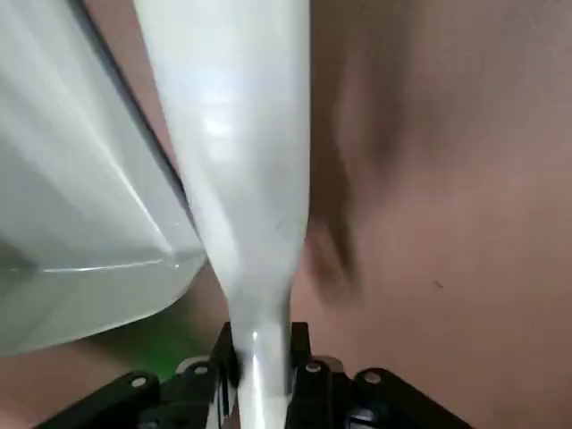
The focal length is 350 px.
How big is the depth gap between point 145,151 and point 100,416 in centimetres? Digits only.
6.4
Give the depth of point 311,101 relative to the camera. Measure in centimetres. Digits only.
14.5
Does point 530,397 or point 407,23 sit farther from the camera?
point 530,397
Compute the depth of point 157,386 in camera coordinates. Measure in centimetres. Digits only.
10.6
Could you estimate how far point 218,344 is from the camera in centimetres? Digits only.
12.9
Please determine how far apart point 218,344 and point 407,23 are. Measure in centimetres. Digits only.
13.7
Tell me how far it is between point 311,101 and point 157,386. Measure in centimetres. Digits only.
11.9
